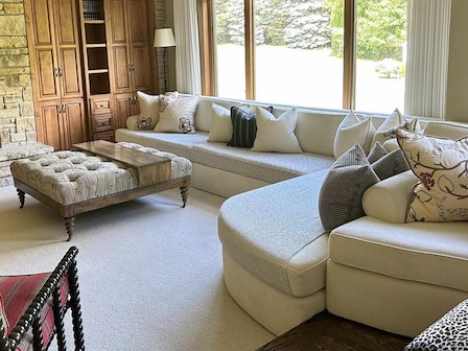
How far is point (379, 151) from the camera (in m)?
2.852
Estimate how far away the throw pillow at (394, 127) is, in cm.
359.4
